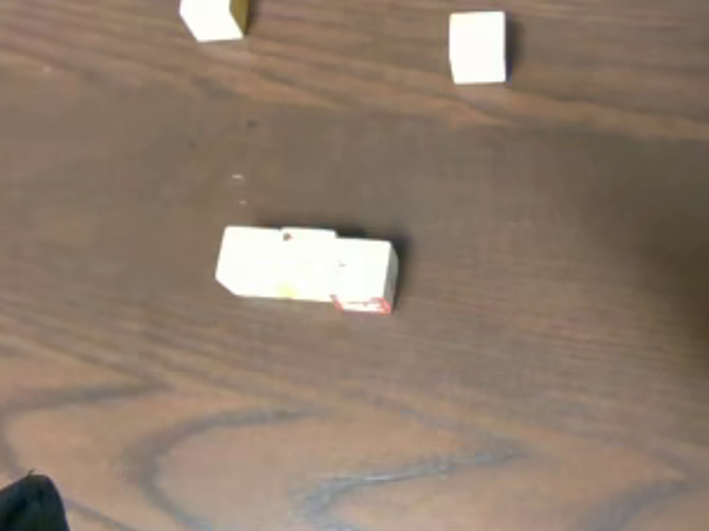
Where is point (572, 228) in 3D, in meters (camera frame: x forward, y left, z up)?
(0.399, -0.117, 0.020)

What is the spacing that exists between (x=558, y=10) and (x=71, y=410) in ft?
1.19

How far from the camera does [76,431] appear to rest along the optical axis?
425 mm

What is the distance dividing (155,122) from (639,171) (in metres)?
0.29

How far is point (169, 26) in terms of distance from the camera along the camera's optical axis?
19.98 inches

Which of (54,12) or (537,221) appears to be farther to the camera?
(54,12)

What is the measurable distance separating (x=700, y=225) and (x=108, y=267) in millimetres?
332

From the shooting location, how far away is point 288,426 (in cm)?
39.8

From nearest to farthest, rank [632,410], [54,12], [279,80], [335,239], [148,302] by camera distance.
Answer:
[632,410], [335,239], [148,302], [279,80], [54,12]

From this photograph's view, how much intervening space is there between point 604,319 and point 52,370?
0.995 ft

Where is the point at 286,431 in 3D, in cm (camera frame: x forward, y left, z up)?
(39.7, 3.4, -8.6)

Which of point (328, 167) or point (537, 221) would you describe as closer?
point (537, 221)

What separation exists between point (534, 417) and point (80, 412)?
0.800 feet

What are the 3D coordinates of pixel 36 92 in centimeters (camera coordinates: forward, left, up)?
(51.3, 20.4, 11.2)

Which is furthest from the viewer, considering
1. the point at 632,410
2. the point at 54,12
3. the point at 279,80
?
the point at 54,12

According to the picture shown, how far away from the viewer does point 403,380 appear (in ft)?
1.29

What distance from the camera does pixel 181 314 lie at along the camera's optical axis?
0.43m

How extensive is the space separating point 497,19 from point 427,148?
8.2 cm

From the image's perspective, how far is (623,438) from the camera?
14.09 inches

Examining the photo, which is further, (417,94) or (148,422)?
(417,94)

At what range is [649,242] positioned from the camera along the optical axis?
0.39m

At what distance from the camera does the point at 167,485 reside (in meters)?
0.40

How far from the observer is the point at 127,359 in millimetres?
432
